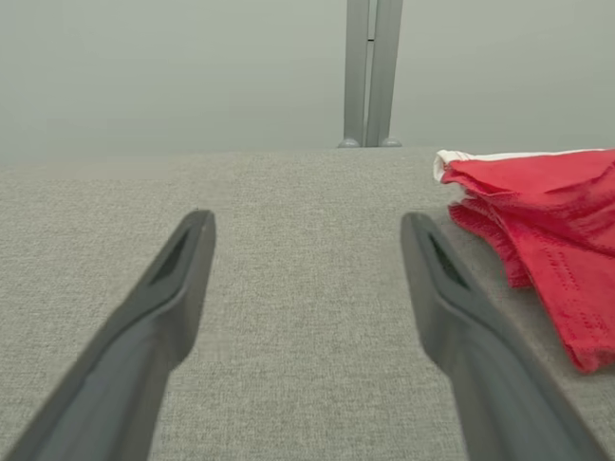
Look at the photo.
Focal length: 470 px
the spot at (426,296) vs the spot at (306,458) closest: The spot at (426,296)
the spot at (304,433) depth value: 0.206 m
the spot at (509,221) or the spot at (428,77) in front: The spot at (509,221)
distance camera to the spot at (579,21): 0.682 m
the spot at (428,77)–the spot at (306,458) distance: 0.652 m
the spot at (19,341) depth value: 0.246 m
